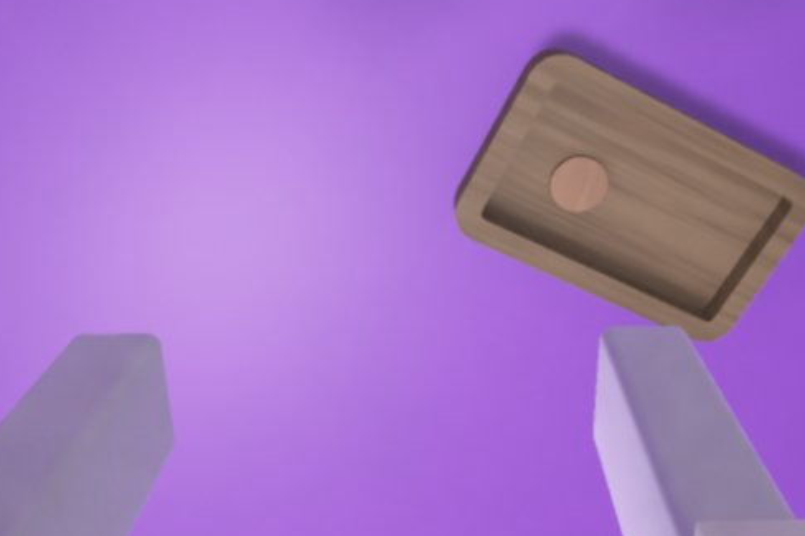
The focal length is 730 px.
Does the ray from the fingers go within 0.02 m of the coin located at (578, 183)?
no
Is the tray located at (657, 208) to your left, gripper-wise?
no
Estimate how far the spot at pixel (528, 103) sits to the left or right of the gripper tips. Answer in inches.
right: 1.4 in
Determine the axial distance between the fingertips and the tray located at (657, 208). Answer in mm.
114 mm
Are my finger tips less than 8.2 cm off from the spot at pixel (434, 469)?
no
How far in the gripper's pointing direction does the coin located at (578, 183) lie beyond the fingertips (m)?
0.111 m
